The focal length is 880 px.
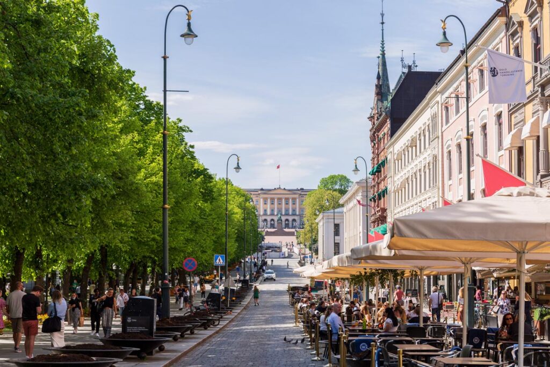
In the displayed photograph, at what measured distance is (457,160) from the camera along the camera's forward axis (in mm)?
51750

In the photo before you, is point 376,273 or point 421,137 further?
point 421,137

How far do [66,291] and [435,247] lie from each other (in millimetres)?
36068

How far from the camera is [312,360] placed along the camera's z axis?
21.1 metres

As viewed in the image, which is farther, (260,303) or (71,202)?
(260,303)

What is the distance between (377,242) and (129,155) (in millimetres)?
19025

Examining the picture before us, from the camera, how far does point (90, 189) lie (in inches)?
875

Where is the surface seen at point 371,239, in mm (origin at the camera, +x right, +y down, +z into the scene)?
(4527, 2633, 41281)

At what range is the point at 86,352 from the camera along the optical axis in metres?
15.2

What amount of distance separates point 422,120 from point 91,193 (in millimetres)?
45576

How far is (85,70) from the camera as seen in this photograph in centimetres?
2769

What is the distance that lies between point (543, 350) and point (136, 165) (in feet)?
83.3

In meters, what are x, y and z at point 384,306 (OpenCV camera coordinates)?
(3.14, 3.52, 25.31)

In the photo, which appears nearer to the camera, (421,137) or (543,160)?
(543,160)

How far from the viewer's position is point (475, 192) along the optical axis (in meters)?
47.2

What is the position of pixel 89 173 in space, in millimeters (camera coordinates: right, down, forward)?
(-4756, -248, 22656)

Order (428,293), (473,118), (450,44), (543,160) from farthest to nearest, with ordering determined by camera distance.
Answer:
(428,293), (473,118), (543,160), (450,44)

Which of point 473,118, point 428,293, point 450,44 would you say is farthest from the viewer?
point 428,293

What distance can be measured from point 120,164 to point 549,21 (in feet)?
54.4

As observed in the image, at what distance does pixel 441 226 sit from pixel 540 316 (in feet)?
64.4

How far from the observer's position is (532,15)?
34.8m

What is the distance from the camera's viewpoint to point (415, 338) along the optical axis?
17.6 metres

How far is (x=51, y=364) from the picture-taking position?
1256 cm
